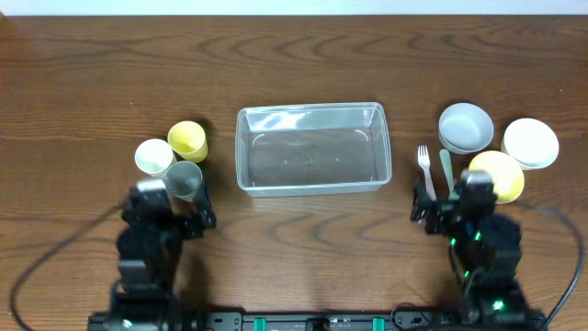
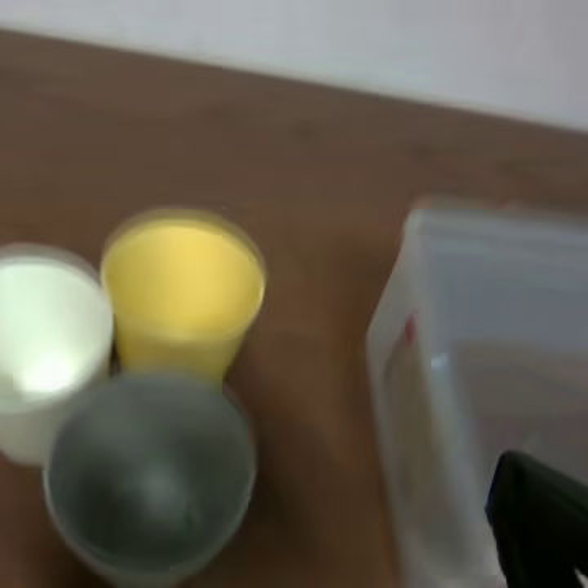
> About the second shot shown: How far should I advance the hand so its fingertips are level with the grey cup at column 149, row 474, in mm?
133
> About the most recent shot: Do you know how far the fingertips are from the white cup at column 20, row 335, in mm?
204
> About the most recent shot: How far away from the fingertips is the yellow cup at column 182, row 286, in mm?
212
